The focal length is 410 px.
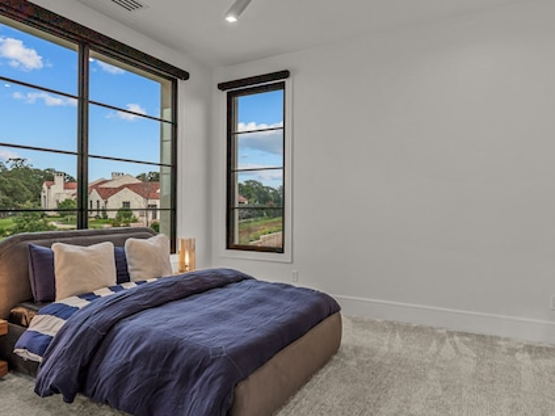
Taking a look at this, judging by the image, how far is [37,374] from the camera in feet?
7.78

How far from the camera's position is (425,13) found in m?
3.76

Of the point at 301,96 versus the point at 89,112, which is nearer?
the point at 89,112

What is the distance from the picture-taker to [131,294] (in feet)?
8.31

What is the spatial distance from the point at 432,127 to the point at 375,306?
1855mm

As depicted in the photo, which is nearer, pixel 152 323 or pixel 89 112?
pixel 152 323

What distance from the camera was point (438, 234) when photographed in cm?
390

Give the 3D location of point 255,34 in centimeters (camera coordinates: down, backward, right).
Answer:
(-180, -422, -23)

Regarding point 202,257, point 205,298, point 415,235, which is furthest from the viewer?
point 202,257

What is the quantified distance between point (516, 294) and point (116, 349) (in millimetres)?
3255

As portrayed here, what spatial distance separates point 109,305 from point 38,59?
7.63 feet

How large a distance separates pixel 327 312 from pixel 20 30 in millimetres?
3304

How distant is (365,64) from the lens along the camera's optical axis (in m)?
4.26

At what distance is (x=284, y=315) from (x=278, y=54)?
3.34 metres

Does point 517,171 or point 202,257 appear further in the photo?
point 202,257

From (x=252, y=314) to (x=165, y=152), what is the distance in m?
2.81

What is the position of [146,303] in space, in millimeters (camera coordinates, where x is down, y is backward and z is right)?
(583, -2466, -801)

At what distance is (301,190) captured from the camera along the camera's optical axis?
15.2 feet

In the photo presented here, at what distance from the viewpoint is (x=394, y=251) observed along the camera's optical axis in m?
4.11

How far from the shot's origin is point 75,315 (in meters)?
2.37

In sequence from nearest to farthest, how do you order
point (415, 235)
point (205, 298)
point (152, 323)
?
point (152, 323)
point (205, 298)
point (415, 235)

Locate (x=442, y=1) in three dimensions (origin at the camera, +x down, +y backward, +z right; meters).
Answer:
(-1.78, -3.54, 1.43)

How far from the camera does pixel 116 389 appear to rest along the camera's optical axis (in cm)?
204
